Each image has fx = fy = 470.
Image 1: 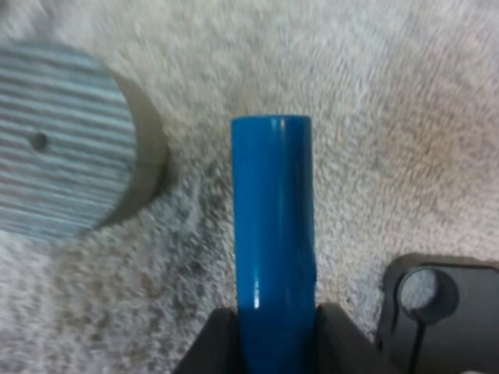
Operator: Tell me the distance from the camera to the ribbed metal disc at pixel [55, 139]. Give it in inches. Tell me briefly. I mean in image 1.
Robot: Close to 4.6 in.
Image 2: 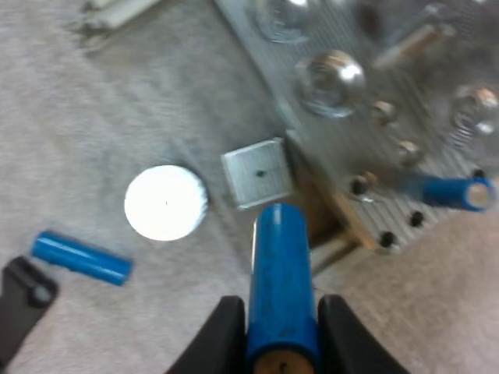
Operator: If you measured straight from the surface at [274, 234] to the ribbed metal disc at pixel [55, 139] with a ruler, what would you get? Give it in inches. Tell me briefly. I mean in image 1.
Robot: They're about 2.5 in apart.
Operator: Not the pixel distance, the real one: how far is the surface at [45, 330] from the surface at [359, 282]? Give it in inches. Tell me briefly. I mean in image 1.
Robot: About 3.9 in, straight-line.
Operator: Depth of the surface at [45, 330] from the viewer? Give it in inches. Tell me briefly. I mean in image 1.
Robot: It's about 5.9 in away.
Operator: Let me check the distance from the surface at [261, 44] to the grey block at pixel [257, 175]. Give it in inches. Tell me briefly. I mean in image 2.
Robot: ~3.2 in
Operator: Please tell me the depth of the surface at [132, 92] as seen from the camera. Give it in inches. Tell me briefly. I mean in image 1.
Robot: Roughly 4.9 in from the viewpoint.
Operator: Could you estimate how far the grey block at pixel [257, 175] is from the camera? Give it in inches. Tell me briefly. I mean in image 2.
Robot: Maybe 12.3 in.
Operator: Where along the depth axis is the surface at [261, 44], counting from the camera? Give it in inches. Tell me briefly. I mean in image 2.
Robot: Somewhere near 11.2 in.
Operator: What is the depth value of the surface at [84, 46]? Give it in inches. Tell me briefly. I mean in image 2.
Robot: The depth is 12.9 in.
